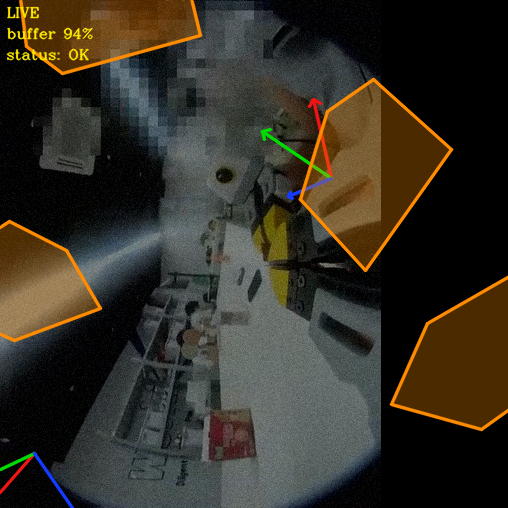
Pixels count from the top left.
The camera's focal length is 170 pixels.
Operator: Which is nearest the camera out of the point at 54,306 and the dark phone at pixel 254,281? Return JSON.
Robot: {"estimate": "dark phone at pixel 254,281"}
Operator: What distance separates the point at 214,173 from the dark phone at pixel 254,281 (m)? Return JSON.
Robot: {"estimate_m": 0.68}
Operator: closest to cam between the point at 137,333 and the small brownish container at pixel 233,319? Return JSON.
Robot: {"estimate": "small brownish container at pixel 233,319"}
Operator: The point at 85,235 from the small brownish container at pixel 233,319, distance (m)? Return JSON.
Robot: {"estimate_m": 2.29}
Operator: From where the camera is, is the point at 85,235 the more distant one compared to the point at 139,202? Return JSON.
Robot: {"estimate": false}
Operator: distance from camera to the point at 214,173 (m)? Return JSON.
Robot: {"estimate_m": 0.19}
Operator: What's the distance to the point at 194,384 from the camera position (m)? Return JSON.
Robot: {"estimate_m": 2.07}
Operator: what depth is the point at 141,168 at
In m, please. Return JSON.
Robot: {"estimate_m": 3.51}
